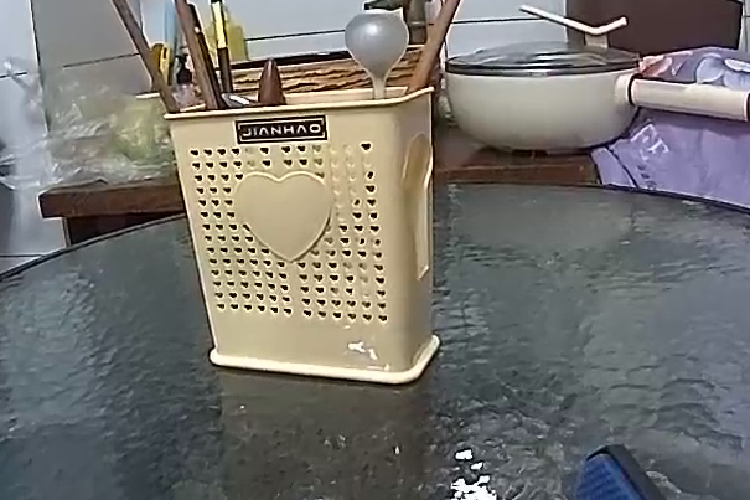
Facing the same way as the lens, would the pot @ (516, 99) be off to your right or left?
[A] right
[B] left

A

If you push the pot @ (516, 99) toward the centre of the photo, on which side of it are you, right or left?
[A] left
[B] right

B

